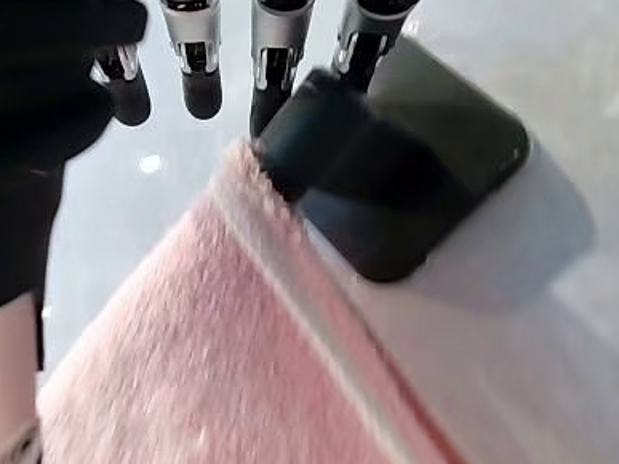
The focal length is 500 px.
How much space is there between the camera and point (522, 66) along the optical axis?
0.212 meters

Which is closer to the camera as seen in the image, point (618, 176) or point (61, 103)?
point (61, 103)

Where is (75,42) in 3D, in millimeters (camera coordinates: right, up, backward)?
(-26, 21, -53)

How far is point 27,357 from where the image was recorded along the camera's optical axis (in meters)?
0.066

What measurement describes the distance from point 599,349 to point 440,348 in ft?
0.168

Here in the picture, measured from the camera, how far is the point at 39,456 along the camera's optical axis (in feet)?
0.253

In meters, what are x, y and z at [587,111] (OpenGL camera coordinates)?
(0.099, 0.044, -0.200)

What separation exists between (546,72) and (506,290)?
3.31 inches

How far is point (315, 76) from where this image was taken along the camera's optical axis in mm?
188

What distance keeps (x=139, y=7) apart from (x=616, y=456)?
20.1cm

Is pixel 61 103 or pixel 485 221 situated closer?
pixel 61 103

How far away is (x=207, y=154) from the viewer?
0.293 m

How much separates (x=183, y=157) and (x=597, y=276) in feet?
0.709

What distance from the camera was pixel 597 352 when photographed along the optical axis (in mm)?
192

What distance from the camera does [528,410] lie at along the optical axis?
0.197m

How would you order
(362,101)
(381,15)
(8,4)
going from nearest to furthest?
(8,4), (381,15), (362,101)

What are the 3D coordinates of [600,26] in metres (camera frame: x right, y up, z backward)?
(0.104, 0.074, -0.200)

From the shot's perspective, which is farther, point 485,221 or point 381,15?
point 485,221

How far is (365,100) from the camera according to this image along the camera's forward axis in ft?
0.642

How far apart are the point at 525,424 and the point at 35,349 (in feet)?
0.593

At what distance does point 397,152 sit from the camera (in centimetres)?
20.7

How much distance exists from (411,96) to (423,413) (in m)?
0.124

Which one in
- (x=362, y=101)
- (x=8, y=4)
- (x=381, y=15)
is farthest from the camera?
(x=362, y=101)
